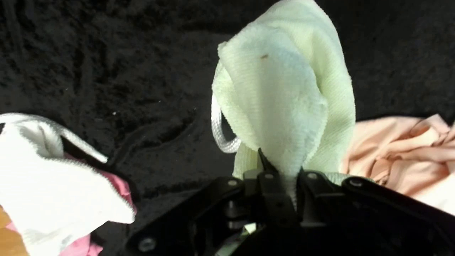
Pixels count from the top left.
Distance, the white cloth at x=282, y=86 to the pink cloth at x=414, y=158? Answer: Approx. 11.3 inches
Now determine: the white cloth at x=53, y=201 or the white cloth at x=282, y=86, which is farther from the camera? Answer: The white cloth at x=53, y=201
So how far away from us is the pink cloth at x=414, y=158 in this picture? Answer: Approx. 13.1 inches
